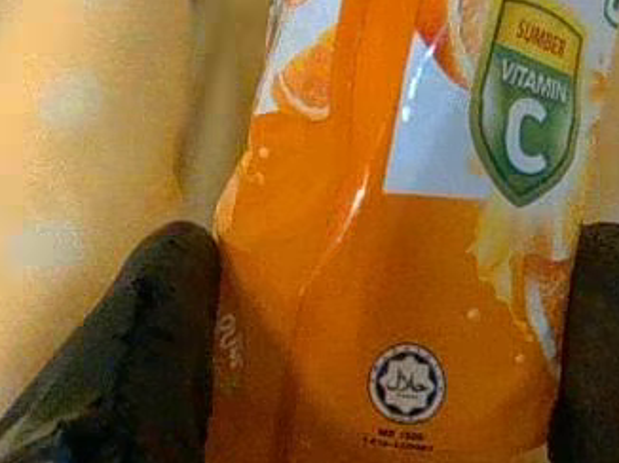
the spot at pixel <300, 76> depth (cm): 8.5
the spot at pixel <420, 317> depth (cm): 7.9
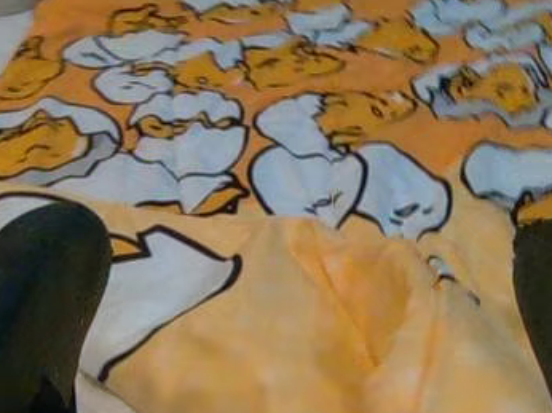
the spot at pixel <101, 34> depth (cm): 86.6
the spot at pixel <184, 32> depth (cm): 86.8
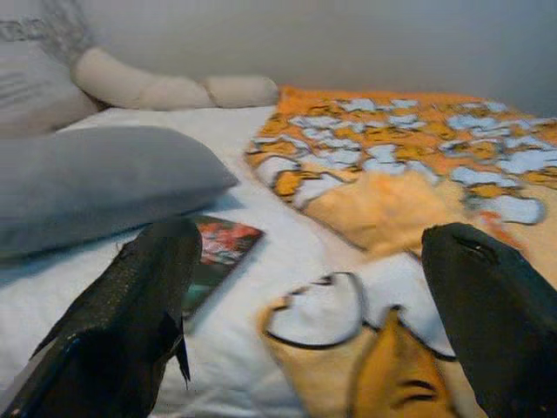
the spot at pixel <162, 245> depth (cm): 7.8
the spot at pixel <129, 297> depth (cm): 6.3
